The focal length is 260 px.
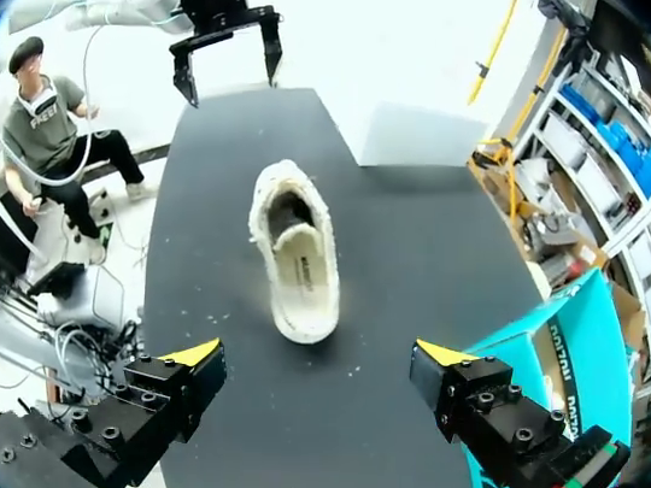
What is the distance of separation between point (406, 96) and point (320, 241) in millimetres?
324

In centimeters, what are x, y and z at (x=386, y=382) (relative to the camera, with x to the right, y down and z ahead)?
(7.4, 16.6, 26.8)

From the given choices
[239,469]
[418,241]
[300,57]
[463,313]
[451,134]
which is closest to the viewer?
[239,469]

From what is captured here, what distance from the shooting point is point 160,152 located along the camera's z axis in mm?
1447

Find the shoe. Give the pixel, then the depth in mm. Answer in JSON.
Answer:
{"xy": [294, 254], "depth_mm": 319}

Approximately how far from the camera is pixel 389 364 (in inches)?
11.08

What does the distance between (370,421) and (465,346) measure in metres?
0.171

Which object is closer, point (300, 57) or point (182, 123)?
point (182, 123)

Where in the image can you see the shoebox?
(561, 369)

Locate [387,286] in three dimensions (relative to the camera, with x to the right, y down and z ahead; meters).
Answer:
(0.086, 0.058, 0.343)

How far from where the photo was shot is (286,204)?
306 mm

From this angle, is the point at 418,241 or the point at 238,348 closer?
the point at 238,348

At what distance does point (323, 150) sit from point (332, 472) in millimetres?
533

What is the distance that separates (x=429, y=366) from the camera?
0.279ft

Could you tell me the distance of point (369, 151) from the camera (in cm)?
45.4

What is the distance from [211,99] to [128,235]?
1017mm

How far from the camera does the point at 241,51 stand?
3.504 feet

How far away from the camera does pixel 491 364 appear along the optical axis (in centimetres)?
6.6

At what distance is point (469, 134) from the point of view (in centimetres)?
45.3
